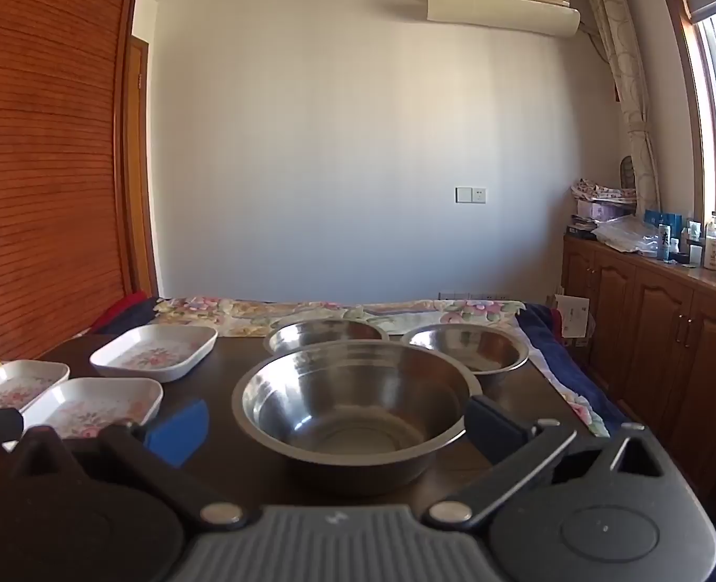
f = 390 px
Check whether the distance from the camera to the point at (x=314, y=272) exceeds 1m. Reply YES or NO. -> YES.
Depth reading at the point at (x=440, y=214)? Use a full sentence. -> The point at (x=440, y=214) has a depth from the camera of 2.14m.
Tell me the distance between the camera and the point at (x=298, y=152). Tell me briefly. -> The point at (x=298, y=152) sits 2.13m from the camera.
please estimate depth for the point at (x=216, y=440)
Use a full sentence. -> Along the camera's viewing axis, the point at (x=216, y=440) is 0.30m out.
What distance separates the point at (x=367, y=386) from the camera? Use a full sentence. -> The range from the camera to the point at (x=367, y=386) is 0.33m.
